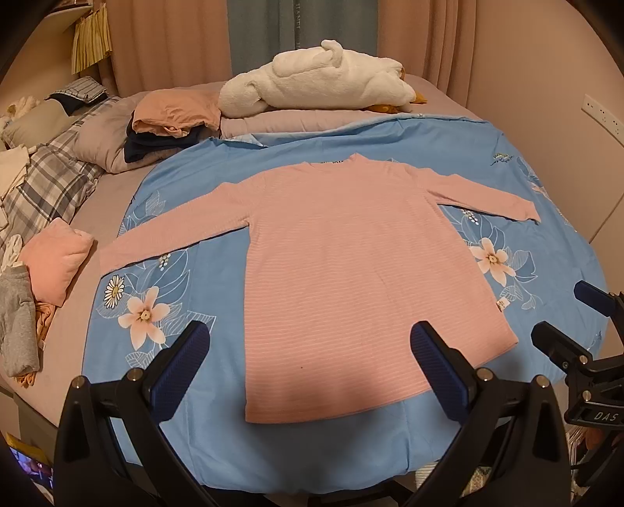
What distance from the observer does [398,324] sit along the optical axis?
0.888 ft

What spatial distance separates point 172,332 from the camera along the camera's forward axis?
0.863 feet

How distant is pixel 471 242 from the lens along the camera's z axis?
35.6 centimetres

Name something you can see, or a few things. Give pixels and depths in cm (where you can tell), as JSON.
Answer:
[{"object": "pink long-sleeved shirt", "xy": [351, 265], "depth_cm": 32.8}, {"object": "white plush toy", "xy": [320, 84], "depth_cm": 49.5}, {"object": "blue flowered sheet", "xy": [546, 218]}]

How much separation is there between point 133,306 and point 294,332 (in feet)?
0.83

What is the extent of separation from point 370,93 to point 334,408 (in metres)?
0.71

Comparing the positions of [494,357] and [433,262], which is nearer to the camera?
[494,357]

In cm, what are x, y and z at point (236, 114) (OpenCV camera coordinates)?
(-21.5, -39.7, 55.9)

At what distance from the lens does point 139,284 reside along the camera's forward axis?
12.14 inches

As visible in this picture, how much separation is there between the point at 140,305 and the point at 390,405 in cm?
36.4

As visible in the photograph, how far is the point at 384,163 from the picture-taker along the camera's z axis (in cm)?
49.2

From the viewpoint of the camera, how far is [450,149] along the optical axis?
1.798ft

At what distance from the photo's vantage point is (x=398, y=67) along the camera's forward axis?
1.747 feet

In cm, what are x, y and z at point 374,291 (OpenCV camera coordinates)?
(8.2, 4.8, 30.1)

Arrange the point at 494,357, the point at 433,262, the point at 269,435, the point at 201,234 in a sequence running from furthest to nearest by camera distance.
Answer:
1. the point at 201,234
2. the point at 433,262
3. the point at 494,357
4. the point at 269,435

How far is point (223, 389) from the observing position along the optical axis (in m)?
0.22

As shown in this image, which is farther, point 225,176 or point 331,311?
point 225,176

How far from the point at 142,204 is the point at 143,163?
0.24m
